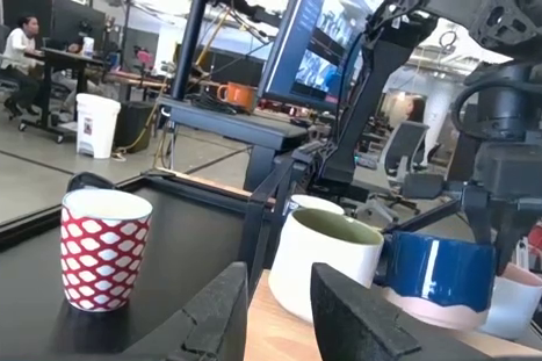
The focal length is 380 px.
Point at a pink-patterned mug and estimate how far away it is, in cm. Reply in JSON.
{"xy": [105, 230], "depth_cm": 34.4}
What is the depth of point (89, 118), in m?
3.662
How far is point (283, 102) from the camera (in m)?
1.076
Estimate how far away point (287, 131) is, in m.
1.146
